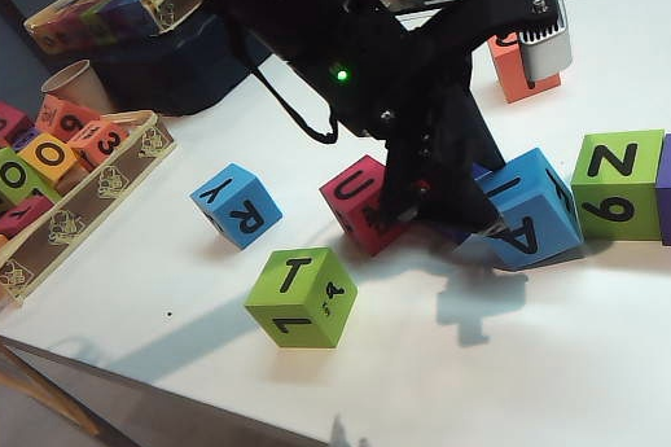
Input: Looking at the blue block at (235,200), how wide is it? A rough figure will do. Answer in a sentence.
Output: A grasp on the blue block at (235,200) requires a jaw opening of about 5 cm.
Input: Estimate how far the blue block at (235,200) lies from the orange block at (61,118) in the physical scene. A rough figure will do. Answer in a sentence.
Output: Taking depth into account, the orange block at (61,118) and the blue block at (235,200) are 41 cm apart.
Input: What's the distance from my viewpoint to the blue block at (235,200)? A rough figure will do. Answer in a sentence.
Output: The blue block at (235,200) lies at roughly 52 cm from the camera.
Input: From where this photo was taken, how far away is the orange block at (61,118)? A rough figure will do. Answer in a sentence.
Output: The distance from the camera to the orange block at (61,118) is 78 cm.
